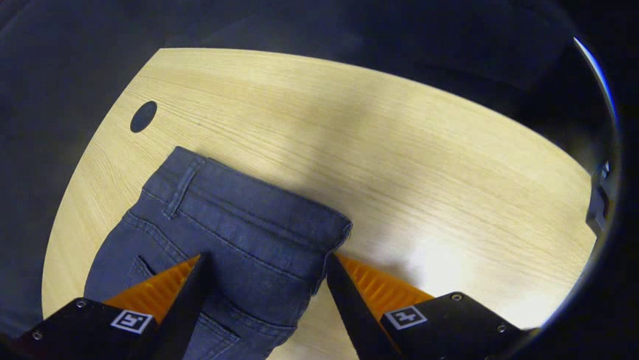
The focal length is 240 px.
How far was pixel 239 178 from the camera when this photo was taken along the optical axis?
19.1cm

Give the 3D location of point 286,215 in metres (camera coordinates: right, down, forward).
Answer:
(-0.024, 0.030, 0.173)

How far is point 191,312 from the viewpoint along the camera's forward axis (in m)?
0.10

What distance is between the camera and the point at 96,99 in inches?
10.40

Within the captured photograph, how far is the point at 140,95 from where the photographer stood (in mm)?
300

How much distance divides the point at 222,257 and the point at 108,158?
293mm

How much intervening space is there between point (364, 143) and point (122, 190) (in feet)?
0.98

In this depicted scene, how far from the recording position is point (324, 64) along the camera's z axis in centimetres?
24.3

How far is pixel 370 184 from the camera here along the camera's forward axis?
0.18 m

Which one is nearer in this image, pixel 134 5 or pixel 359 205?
pixel 359 205

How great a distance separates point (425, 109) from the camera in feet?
0.64

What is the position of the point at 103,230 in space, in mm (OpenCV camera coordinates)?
(-281, 88, 214)

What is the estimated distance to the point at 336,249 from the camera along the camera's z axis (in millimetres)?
164

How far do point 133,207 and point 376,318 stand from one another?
247 mm

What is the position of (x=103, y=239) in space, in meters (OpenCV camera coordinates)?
(-0.277, 0.101, 0.209)

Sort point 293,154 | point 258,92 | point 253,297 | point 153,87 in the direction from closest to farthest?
point 253,297, point 293,154, point 258,92, point 153,87

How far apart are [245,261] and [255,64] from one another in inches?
10.41

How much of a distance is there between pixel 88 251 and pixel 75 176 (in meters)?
0.19

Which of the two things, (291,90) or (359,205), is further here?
(291,90)

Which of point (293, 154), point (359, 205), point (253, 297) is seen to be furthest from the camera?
point (293, 154)

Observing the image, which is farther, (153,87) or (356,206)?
(153,87)

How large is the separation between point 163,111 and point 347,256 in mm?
311

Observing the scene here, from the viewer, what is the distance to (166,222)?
7.07 inches
